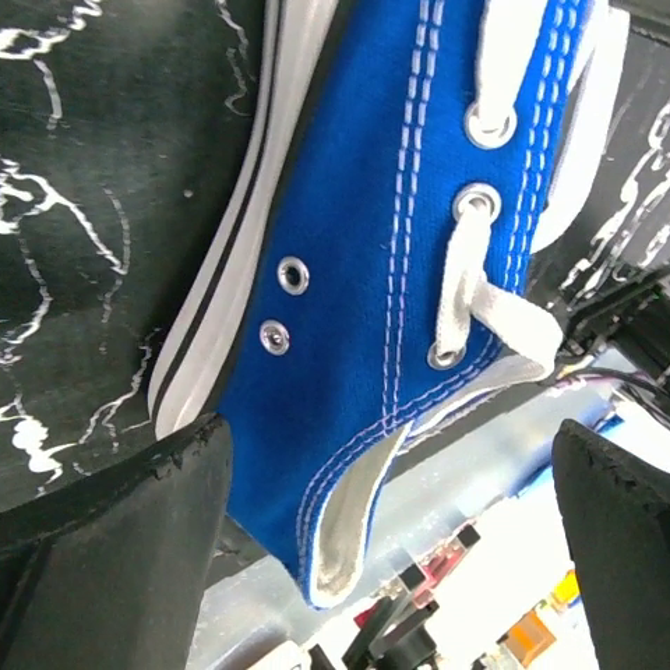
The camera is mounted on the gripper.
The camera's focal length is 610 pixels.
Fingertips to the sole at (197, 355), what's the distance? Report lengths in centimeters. Looks like 5.8 cm.
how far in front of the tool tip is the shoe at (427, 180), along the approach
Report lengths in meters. Looks like 0.020 m.
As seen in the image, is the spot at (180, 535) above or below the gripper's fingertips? The spot at (180, 535) appears below the gripper's fingertips in the image.
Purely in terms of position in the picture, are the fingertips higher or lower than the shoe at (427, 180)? The fingertips are lower in the picture.
